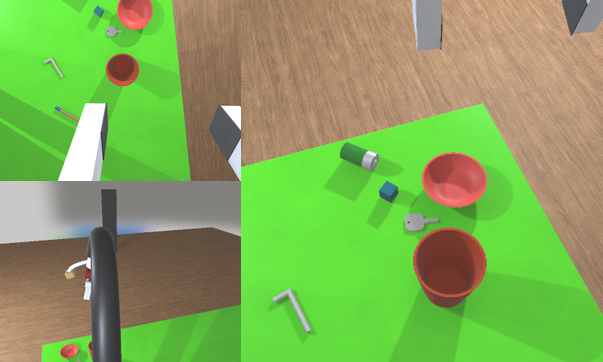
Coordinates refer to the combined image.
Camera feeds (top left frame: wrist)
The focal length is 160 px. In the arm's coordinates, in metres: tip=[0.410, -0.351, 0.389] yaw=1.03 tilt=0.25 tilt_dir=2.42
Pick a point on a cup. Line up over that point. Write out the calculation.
Cup: pixel (122, 69)
Going straight down, the gripper lands at: (128, 57)
Error right in the picture ≈ -0.014 m
Error up in the picture ≈ -0.040 m
Picture right, in the arm's axes = (cos(yaw), sin(yaw)) = (cos(1.03), sin(1.03)) = (0.515, 0.857)
Picture up, in the arm's axes = (-sin(yaw), cos(yaw)) = (-0.857, 0.515)
Move = error right × picture right + error up × picture up = -0.014 × (0.515, 0.857) + (-0.040) × (-0.857, 0.515) = (0.027, -0.033) m
Target = tip + move = (0.410, -0.351) + (0.027, -0.033) = (0.437, -0.384) m
Distance to move = √(0.027² + (-0.033)²) = 0.043 m
Lined up before the move (within 0.02 m)? 0.043 ≥ 0.02, so no
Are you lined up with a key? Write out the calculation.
Key: pixel (112, 30)
Going straight down, the gripper lands at: (128, 57)
Error right in the picture ≈ -0.042 m
Error up in the picture ≈ 0.064 m
Picture right, in the arm's axes = (cos(yaw), sin(yaw)) = (cos(1.03), sin(1.03)) = (0.515, 0.857)
Picture up, in the arm's axes = (-sin(yaw), cos(yaw)) = (-0.857, 0.515)
Move = error right × picture right + error up × picture up = -0.042 × (0.515, 0.857) + 0.064 × (-0.857, 0.515) = (-0.076, -0.003) m
Target = tip + move = (0.410, -0.351) + (-0.076, -0.003) = (0.334, -0.354) m
Distance to move = √((-0.076)² + (-0.003)²) = 0.076 m
Lined up (within 0.02 m)? 0.076 ≥ 0.02, so no
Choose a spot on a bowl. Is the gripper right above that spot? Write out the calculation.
Bowl: pixel (135, 10)
Going straight down, the gripper lands at: (128, 57)
Error right in the picture ≈ 0.016 m
Error up in the picture ≈ 0.118 m
Picture right, in the arm's axes = (cos(yaw), sin(yaw)) = (cos(1.03), sin(1.03)) = (0.515, 0.857)
Picture up, in the arm's axes = (-sin(yaw), cos(yaw)) = (-0.857, 0.515)
Move = error right × picture right + error up × picture up = 0.016 × (0.515, 0.857) + 0.118 × (-0.857, 0.515) = (-0.093, 0.074) m
Target = tip + move = (0.410, -0.351) + (-0.093, 0.074) = (0.317, -0.277) m
Distance to move = √((-0.093)² + 0.074²) = 0.119 m
Lined up (within 0.02 m)? 0.119 ≥ 0.02, so no
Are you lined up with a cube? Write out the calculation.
Cube: pixel (98, 11)
Going straight down, the gripper lands at: (128, 57)
Error right in the picture ≈ -0.075 m
Error up in the picture ≈ 0.110 m
Picture right, in the arm's axes = (cos(yaw), sin(yaw)) = (cos(1.03), sin(1.03)) = (0.515, 0.857)
Picture up, in the arm's axes = (-sin(yaw), cos(yaw)) = (-0.857, 0.515)
Move = error right × picture right + error up × picture up = -0.075 × (0.515, 0.857) + 0.110 × (-0.857, 0.515) = (-0.133, -0.008) m
Target = tip + move = (0.410, -0.351) + (-0.133, -0.008) = (0.277, -0.359) m
Distance to move = √((-0.133)² + (-0.008)²) = 0.133 m
Lined up (within 0.02 m)? 0.133 ≥ 0.02, so no
